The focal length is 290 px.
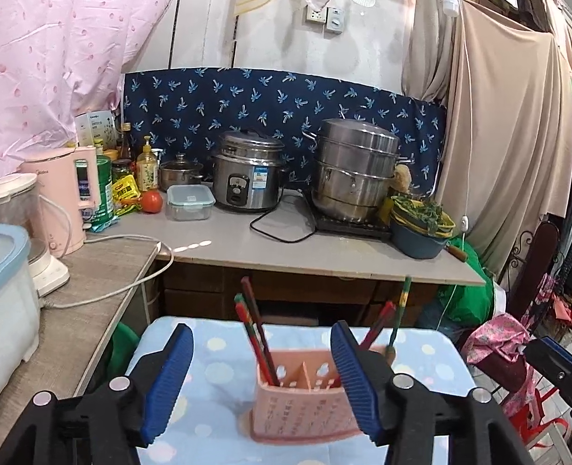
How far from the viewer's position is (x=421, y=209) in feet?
2.753

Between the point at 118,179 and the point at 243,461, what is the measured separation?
3.069ft

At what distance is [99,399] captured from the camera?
57 mm

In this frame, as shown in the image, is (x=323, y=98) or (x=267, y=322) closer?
(x=323, y=98)

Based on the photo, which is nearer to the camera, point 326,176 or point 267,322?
point 326,176

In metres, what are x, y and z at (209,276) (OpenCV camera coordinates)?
(-0.235, 0.135, 0.843)

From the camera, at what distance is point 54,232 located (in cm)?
49.1

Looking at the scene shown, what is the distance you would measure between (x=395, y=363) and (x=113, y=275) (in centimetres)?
60.1

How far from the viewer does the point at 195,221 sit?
2.829ft

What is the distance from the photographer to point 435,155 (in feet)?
3.717

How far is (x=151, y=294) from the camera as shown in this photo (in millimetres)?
829

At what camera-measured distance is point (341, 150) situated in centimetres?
85.1

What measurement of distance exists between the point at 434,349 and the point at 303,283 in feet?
1.433

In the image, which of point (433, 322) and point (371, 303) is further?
point (433, 322)

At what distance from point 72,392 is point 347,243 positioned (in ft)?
2.691

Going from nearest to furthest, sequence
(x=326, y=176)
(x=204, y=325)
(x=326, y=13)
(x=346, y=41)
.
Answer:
(x=204, y=325)
(x=326, y=176)
(x=326, y=13)
(x=346, y=41)

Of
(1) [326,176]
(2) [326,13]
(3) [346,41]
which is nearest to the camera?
(1) [326,176]

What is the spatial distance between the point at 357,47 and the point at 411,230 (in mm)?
888

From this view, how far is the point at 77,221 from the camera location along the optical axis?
553 mm

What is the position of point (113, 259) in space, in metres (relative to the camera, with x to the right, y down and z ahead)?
(-0.387, 0.057, 0.557)

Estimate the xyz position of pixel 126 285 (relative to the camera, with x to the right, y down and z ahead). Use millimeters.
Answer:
(-313, 102, 489)

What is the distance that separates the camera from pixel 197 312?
2.930ft

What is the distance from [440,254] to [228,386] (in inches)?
35.43
